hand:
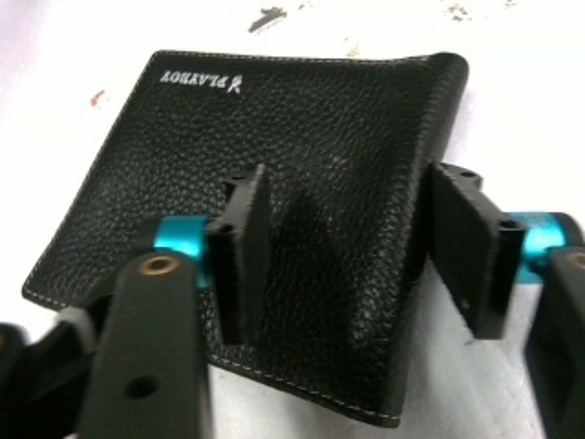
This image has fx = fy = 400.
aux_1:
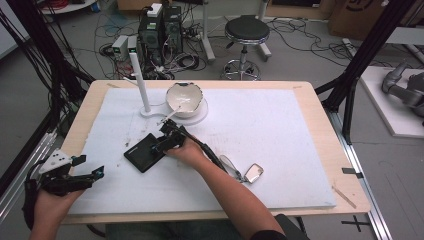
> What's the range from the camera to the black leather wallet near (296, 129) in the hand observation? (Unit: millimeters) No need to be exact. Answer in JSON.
{"result_mm": 114}
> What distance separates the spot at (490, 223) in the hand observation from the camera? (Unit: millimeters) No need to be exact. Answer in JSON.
{"result_mm": 68}
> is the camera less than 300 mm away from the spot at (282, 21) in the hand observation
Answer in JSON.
{"result": true}
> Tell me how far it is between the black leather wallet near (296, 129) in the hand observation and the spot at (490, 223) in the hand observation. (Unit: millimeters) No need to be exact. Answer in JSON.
{"result_mm": 63}
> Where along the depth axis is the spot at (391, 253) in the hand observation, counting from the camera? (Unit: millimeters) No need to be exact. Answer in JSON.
{"result_mm": 91}
